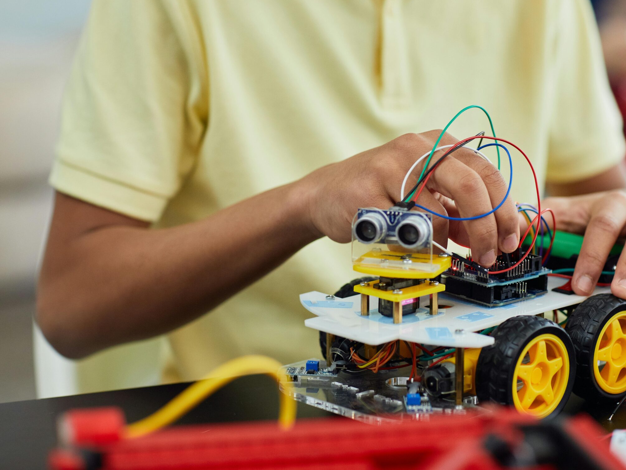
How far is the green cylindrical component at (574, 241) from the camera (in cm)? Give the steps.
Edge pixels: (527, 236), (618, 254)
Actual size ≈ 5.9 cm
Size in pixels = √((618 − 527)² + (254 − 236)²) = 93 px
Focal length ≈ 2070 px
Distance = focal length × actual size ÷ size in pixels = 2070 × 5.9 ÷ 93 = 131.3 cm
